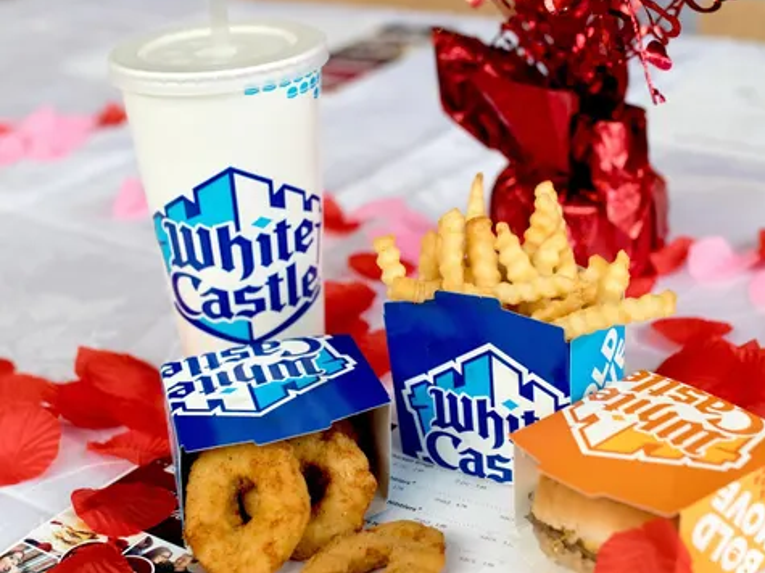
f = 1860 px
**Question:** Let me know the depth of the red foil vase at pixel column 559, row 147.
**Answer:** Maybe 33.2 in.

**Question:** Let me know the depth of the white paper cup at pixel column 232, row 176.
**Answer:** Maybe 29.3 in.

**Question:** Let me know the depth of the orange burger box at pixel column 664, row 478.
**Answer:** Maybe 24.8 in.

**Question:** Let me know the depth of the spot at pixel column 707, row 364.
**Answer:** Maybe 30.6 in.

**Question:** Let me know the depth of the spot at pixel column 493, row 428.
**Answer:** Maybe 27.9 in.

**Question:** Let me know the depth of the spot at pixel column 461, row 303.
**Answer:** Maybe 27.4 in.

